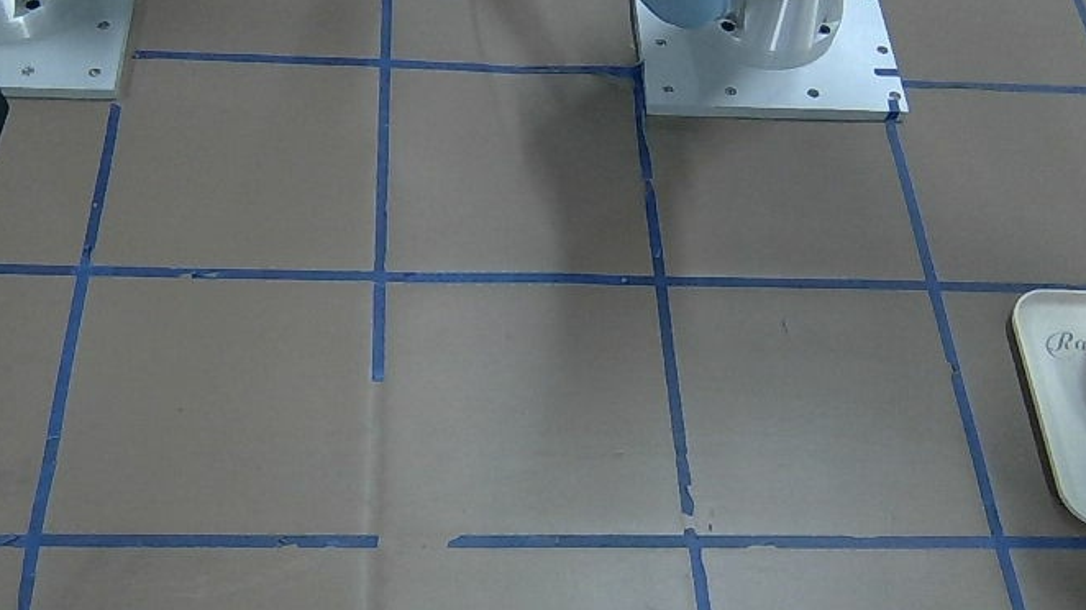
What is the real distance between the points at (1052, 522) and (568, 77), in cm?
57.2
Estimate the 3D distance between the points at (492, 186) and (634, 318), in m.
0.184
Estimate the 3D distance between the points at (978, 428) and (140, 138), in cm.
76.2
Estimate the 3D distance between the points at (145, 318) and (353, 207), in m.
0.203
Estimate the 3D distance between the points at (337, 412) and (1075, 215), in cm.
69.2
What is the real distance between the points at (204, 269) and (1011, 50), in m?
0.825
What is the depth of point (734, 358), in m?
0.944
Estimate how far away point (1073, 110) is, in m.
1.100
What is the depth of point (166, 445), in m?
0.887
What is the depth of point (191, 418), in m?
0.899
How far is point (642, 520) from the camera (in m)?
0.868
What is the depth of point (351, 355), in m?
0.935
